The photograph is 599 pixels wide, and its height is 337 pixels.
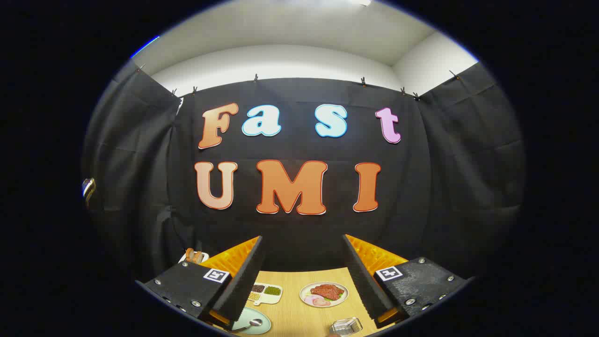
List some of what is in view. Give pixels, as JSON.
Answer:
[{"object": "pale green plate", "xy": [265, 326]}, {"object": "wire cutlery holder", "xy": [345, 326]}]

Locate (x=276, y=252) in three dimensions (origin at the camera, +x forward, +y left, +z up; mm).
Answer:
(780, 155, -518)

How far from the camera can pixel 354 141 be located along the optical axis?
2.692ft

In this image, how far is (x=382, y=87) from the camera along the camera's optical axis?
0.88 meters

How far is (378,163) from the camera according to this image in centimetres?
81.5

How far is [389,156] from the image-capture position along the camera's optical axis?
820 mm

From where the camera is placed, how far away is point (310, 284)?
532mm

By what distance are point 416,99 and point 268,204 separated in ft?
4.86

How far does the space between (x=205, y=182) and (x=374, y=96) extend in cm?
129.5

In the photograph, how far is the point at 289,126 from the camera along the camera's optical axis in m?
0.82

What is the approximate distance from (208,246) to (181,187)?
1.641ft

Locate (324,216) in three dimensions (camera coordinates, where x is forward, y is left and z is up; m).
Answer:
(0.795, -0.114, -0.259)

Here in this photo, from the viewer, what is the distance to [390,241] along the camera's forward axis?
803 millimetres

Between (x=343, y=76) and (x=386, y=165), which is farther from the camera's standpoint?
(x=343, y=76)

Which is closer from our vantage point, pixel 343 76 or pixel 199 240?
pixel 199 240

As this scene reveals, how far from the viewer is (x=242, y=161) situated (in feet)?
2.62

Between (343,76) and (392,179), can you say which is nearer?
(392,179)

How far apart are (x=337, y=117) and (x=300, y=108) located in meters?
0.23
